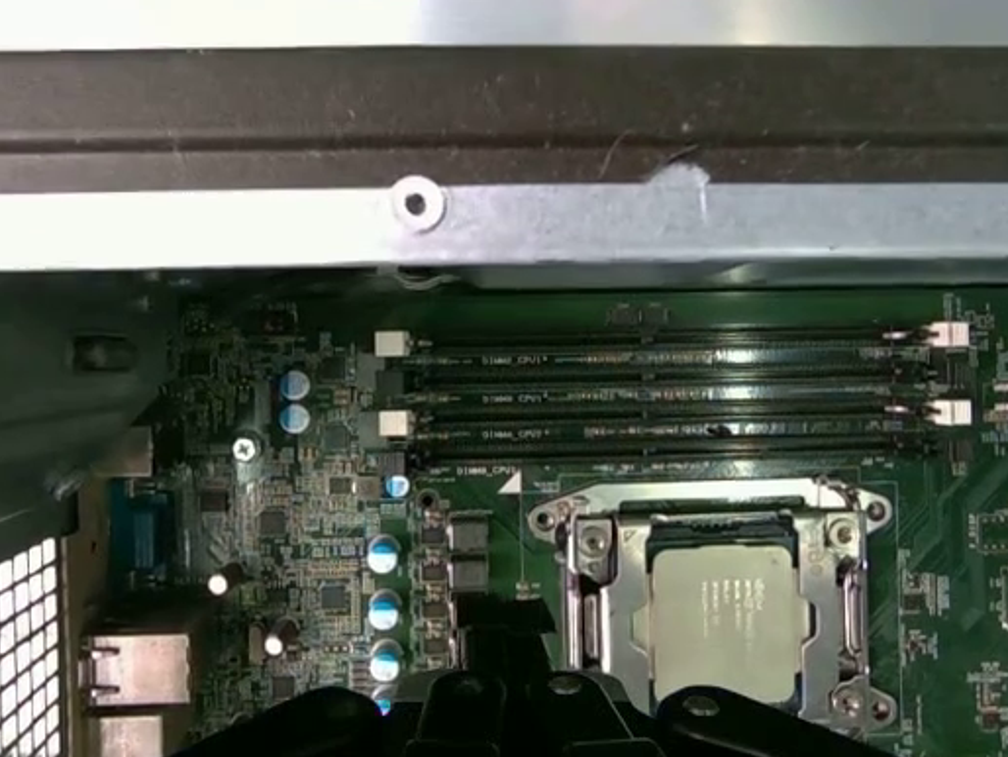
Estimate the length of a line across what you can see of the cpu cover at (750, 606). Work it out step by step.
Real size ≈ 8.3 cm
Edge pixels: (564, 608), (866, 605)
Apparent size = sqrt((866 - 564)^2 + (608 - 605)^2) = 302 px
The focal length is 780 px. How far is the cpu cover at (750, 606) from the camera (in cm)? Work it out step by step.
Distance from the camera = focal length * real size / apparent size = 780 * 8.3 / 302 = 21.4 cm
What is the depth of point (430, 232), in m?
0.067
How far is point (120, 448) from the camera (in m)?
0.187
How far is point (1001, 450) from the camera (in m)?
0.220
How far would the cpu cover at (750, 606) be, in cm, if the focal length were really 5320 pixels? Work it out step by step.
Distance from the camera = focal length * real size / apparent size = 5320 * 8.3 / 302 = 146.2 cm
